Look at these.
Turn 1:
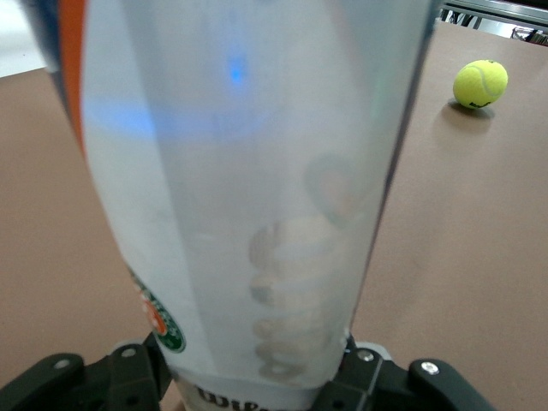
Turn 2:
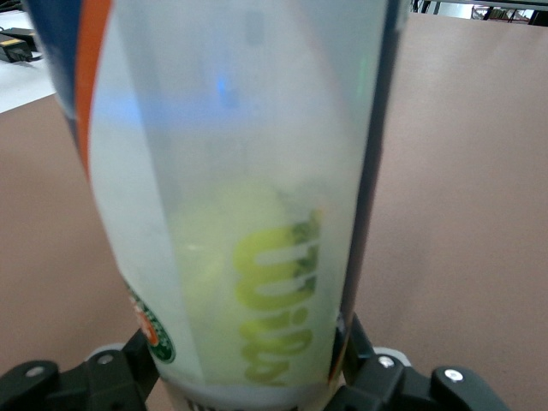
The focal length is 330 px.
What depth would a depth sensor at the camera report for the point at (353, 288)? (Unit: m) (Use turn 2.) approximately 0.127 m
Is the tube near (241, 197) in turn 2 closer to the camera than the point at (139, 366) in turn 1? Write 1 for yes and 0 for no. 1
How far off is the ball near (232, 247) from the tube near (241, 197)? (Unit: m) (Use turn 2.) approximately 0.013 m
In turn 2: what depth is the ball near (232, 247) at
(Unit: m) approximately 0.074 m
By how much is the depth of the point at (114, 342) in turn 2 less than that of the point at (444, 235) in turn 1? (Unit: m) 0.079 m
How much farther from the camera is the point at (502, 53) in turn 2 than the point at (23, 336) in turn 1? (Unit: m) 0.463 m
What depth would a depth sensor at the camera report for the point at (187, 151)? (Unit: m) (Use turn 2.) approximately 0.063 m
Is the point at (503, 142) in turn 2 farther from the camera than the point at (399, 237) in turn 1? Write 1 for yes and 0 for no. 1
